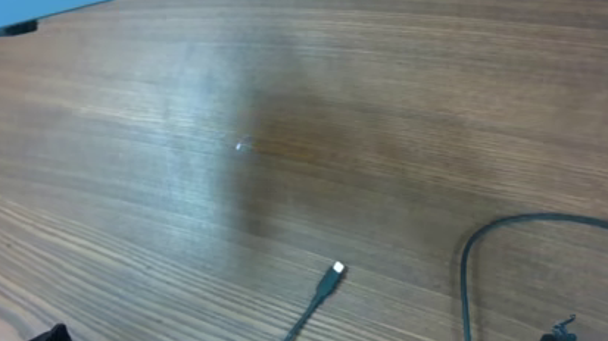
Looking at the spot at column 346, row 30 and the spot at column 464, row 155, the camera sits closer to the spot at column 464, row 155.
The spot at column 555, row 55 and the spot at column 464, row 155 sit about 109 mm from each other.
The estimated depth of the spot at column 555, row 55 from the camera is 387 mm.
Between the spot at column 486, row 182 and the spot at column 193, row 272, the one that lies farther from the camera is the spot at column 193, row 272.
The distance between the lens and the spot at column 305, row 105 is 455 mm.
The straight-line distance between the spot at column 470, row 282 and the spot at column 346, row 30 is 258 mm.
